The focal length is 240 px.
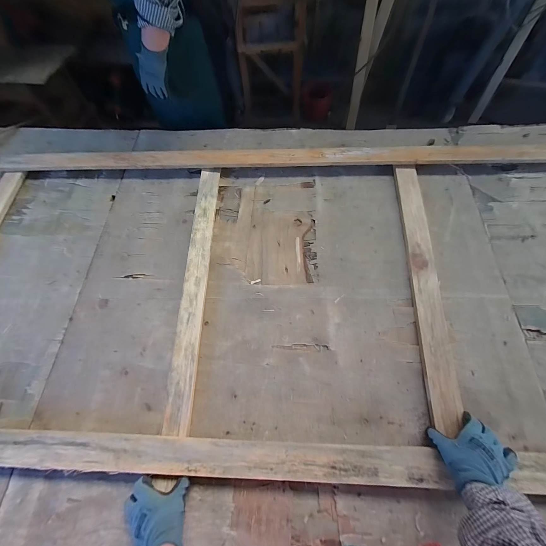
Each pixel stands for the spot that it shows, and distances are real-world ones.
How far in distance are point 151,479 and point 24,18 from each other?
2172 millimetres

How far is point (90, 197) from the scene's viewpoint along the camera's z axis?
2.510 ft

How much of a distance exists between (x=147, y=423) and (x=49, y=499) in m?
0.206

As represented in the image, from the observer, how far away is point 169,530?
38.1 centimetres

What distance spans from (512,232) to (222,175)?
2.779ft

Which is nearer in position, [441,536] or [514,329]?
[441,536]

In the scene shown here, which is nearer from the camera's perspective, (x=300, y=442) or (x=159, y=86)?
(x=300, y=442)

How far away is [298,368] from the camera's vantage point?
0.553 meters

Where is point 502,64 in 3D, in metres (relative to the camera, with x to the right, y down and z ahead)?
(1.239, -1.123, 1.299)

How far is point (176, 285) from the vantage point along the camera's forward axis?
640mm

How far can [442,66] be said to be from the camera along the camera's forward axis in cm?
136.4

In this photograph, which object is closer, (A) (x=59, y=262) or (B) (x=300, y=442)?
(B) (x=300, y=442)

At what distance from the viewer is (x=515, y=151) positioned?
2.288ft

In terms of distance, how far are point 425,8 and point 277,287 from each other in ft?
5.171

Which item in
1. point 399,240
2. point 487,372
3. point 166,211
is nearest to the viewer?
point 487,372

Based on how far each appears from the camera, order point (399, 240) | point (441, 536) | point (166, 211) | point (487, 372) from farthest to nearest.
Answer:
point (166, 211)
point (399, 240)
point (487, 372)
point (441, 536)

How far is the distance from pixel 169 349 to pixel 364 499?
50.4cm

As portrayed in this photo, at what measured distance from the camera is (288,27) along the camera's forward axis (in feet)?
4.313

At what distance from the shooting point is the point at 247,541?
43.7 cm

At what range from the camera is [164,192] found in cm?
76.8

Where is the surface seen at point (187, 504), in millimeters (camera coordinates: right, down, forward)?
(-163, 445, 462)

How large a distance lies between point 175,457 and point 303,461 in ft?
0.804

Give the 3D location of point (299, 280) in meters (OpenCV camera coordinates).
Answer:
(0.069, 0.020, 0.635)
